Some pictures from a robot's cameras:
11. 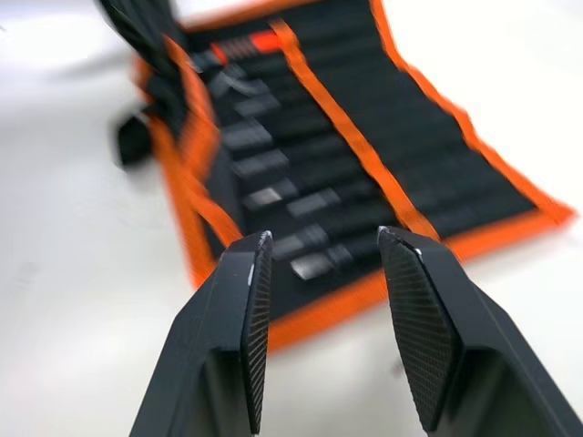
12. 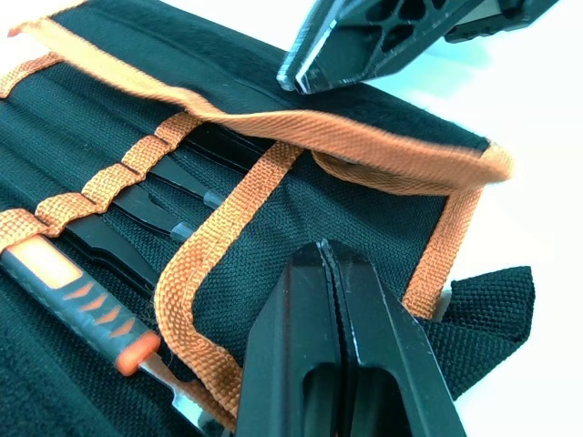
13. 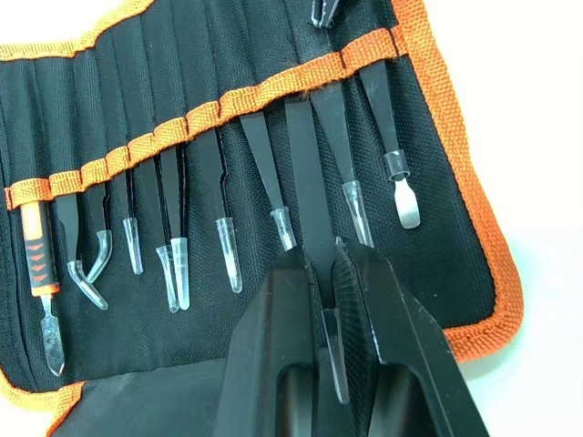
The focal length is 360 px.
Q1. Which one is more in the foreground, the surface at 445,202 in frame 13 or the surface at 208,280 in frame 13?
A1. The surface at 445,202 in frame 13.

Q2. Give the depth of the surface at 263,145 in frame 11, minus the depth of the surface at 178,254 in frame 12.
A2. 9.7 cm.

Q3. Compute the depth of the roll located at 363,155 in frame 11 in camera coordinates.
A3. Approximately 18.3 cm.

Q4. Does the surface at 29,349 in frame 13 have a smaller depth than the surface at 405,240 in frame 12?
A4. No.

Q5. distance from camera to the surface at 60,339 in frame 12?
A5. Approximately 7.9 cm.

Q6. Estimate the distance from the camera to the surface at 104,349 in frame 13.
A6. Approximately 15.6 cm.

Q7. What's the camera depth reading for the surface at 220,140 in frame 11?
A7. Approximately 18.9 cm.

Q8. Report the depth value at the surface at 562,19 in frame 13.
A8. Approximately 9.8 cm.

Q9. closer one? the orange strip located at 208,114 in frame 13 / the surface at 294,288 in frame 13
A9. The surface at 294,288 in frame 13.

